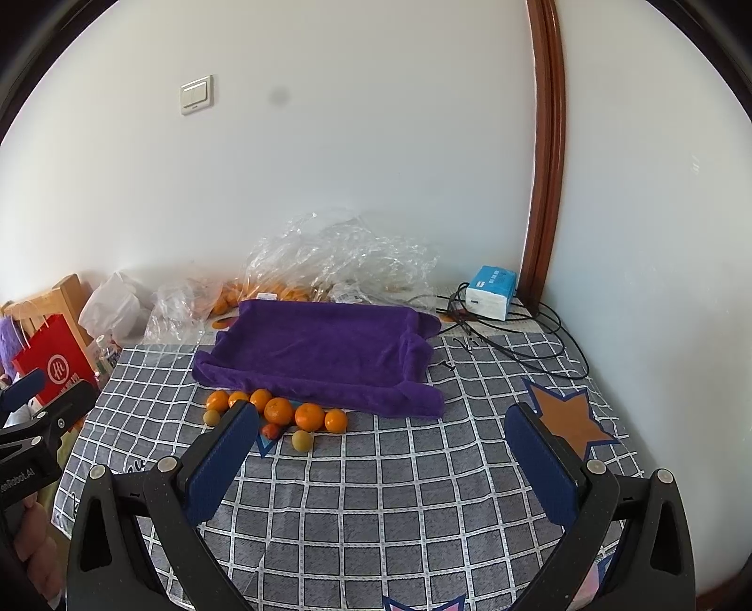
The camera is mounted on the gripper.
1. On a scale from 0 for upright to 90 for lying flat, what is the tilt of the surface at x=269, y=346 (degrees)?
87
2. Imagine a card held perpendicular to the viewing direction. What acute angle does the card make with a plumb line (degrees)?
32
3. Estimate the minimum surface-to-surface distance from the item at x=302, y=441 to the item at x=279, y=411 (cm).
3
